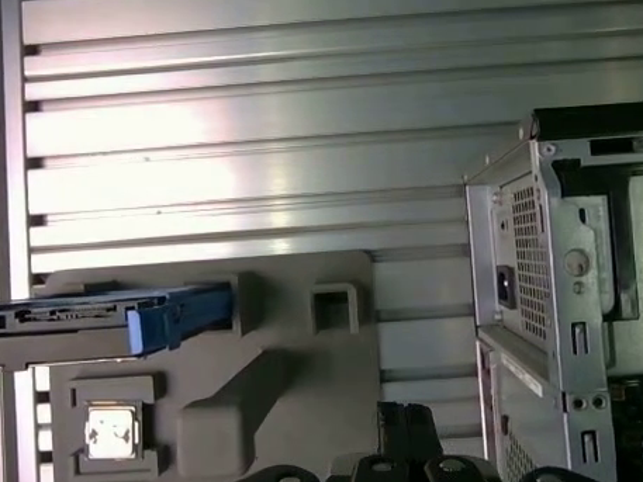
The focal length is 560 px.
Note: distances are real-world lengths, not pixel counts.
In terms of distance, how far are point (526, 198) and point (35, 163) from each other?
32.8 centimetres

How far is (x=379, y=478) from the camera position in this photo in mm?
110

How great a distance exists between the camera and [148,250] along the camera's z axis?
38.7cm

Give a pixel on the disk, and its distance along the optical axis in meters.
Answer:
(73, 319), 0.229 meters

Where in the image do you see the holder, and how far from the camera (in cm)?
[276, 364], 35.5 cm

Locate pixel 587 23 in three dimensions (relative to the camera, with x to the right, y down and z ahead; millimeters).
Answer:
(181, -149, 358)

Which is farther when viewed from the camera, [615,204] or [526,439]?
[526,439]

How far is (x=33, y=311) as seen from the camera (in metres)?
0.23

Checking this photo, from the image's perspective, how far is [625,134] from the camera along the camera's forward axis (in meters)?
0.19

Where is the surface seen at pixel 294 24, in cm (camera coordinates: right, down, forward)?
(-1.8, -14.9, 37.8)

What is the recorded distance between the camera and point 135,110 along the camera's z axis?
0.39m

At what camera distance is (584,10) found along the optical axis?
14.09 inches

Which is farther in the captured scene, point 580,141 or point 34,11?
point 34,11

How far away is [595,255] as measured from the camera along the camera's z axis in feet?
0.63

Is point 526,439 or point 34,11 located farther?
point 34,11

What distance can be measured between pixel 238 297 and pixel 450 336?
14.0cm

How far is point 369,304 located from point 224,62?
0.630 feet

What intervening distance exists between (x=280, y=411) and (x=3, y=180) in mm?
248

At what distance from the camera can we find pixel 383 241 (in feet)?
1.22
